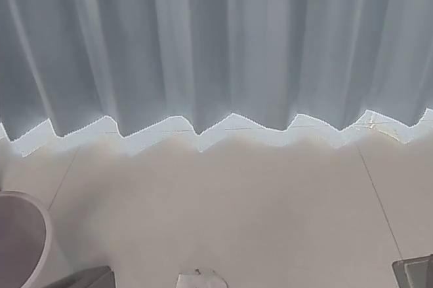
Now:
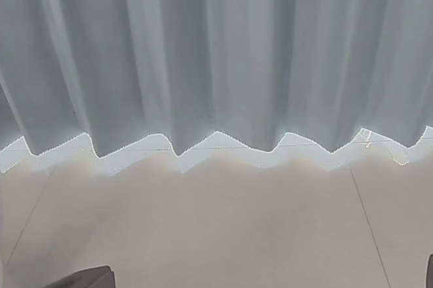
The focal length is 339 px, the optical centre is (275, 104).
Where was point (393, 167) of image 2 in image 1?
[397, 145]
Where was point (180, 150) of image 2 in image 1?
[199, 130]
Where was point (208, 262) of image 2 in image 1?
[231, 229]
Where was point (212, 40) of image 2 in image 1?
[232, 28]
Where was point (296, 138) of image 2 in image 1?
[307, 118]
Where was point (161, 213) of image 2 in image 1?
[184, 187]
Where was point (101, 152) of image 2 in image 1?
[124, 133]
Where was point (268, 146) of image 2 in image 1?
[281, 126]
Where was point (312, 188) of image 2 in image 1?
[323, 164]
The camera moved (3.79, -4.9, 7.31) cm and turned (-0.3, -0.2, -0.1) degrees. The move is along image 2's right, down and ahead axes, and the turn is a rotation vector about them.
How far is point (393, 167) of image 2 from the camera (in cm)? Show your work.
Match in image 1: (397, 145)
Lens distortion: too large to triangulate
Estimated depth ~ 84.6 cm
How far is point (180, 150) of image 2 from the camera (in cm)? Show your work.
Match in image 1: (199, 130)
Lens distortion: small
With the camera's turn undone = (199, 130) rotated by (0.3, 0.2, 0.1) degrees = (200, 128)
Disparity in y = 128 - 150 = -22 px
Pixels from centre = 128 - 104 = 24 px
Depth = (focal length * move down - pixels from centre * move ahead) / disparity = (339 * (-4.9) - 24 * 7.31) / (-22) = (-1661.1 - 175.44) / (-22) = -1836.54 / (-22) = 83.5 cm
